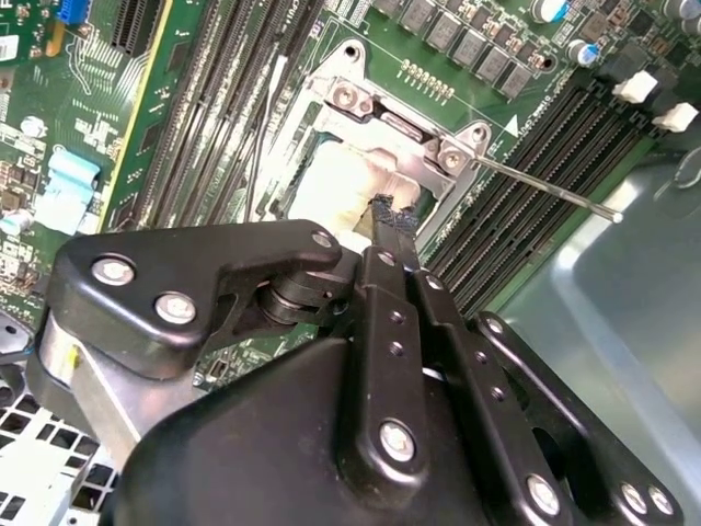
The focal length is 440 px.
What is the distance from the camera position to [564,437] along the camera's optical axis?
0.095 meters

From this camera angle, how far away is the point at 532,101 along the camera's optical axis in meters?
0.158

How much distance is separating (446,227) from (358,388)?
126mm

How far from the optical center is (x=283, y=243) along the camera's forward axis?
0.337ft

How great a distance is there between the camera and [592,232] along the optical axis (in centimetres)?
18.3

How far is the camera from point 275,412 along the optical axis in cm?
6.6

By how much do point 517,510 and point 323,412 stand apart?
0.104ft

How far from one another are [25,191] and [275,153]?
10.7 cm

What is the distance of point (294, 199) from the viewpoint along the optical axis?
0.172m

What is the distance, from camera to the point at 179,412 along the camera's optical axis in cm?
6.1

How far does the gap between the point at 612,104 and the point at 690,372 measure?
0.289ft

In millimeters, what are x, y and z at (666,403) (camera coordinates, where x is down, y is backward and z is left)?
(42, -127, -94)

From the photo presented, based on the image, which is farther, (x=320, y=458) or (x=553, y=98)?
(x=553, y=98)

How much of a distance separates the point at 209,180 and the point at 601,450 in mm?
154

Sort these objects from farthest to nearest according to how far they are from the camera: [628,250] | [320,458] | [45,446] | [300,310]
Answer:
[45,446] > [628,250] > [300,310] > [320,458]

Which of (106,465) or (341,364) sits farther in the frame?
(106,465)

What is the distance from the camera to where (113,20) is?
0.477 feet

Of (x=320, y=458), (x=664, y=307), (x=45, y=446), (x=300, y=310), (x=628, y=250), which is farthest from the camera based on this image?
(x=45, y=446)

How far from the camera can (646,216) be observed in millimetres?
165

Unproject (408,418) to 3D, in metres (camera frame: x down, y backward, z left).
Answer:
(0.024, -0.067, -0.009)

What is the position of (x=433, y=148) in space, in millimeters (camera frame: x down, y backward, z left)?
(-43, -166, -32)

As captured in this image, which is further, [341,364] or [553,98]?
[553,98]

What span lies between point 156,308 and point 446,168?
0.126 m
